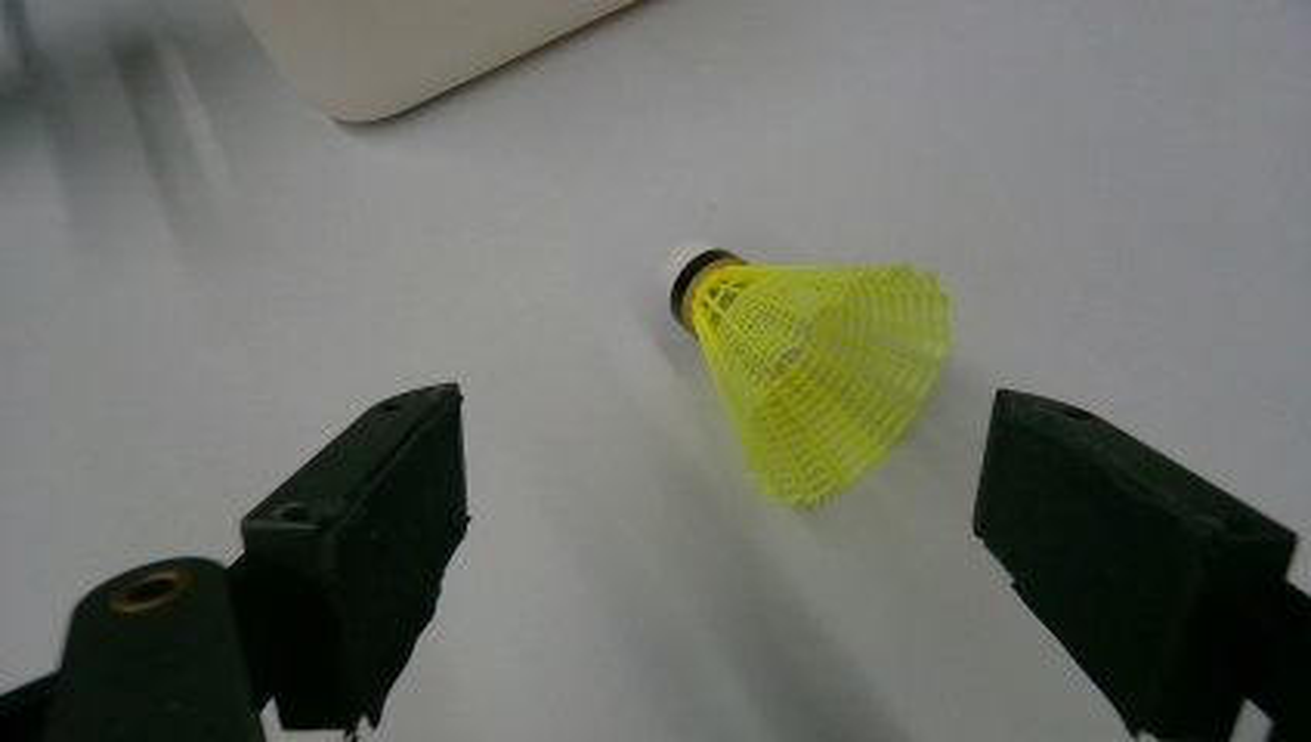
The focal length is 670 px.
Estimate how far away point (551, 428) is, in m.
0.201
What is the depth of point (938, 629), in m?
0.158
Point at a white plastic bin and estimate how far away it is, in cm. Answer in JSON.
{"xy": [418, 47], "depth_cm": 26.5}
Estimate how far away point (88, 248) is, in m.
0.271
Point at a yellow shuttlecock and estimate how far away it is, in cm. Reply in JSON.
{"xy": [811, 372], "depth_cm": 19.8}
